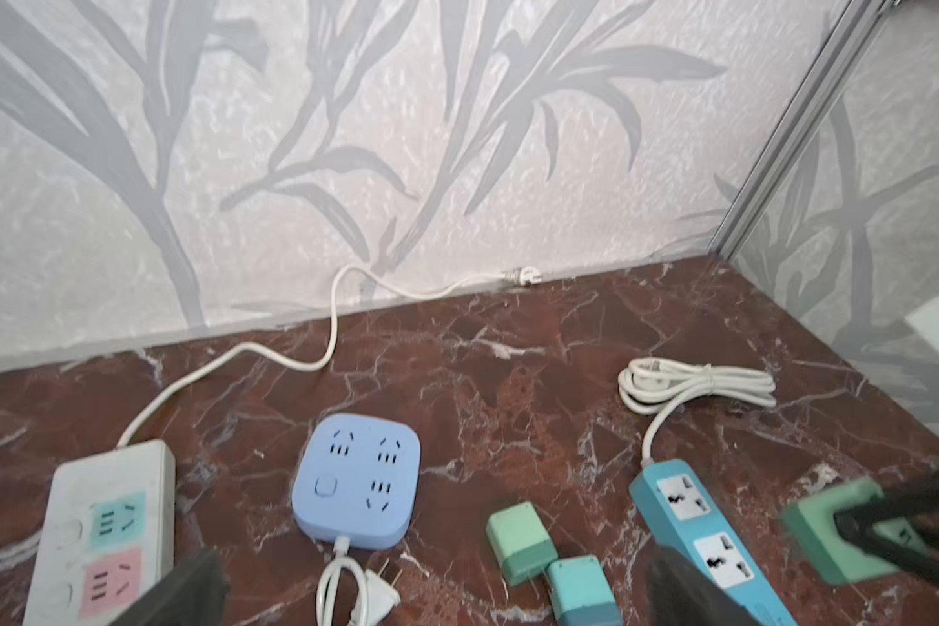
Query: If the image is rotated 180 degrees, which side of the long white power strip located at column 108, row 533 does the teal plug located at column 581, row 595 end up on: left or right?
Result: Left.
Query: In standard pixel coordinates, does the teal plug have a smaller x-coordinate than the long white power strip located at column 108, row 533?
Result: No.
